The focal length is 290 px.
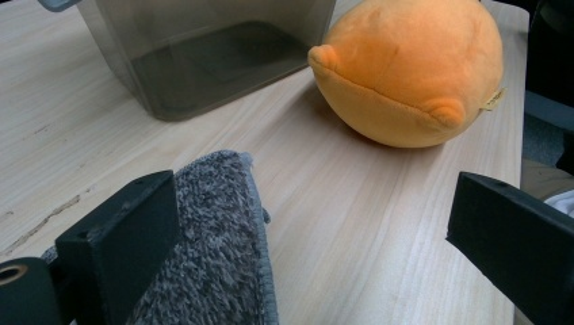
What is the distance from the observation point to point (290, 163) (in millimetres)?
226

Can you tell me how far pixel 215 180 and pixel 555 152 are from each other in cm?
160.6

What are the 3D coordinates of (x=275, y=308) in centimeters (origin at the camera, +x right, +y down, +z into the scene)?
(-0.5, 6.3, 12.6)

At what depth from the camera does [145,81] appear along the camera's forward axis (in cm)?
21.6

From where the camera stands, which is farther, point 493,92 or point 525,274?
point 493,92

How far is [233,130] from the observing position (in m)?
0.246

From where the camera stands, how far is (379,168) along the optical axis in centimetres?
22.8

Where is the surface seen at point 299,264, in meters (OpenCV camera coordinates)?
(0.008, 0.061, 0.175)

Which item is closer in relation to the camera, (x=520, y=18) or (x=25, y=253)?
(x=25, y=253)

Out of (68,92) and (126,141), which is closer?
(126,141)

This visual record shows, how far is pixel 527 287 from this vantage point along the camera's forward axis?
7.0 centimetres

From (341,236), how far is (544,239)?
0.424 ft

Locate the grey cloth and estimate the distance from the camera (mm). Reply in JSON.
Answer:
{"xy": [218, 259], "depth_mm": 119}

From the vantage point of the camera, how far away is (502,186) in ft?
0.263

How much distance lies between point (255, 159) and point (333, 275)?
102 mm

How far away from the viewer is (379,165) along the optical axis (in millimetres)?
230

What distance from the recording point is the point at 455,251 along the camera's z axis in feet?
0.612

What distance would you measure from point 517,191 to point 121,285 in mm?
99
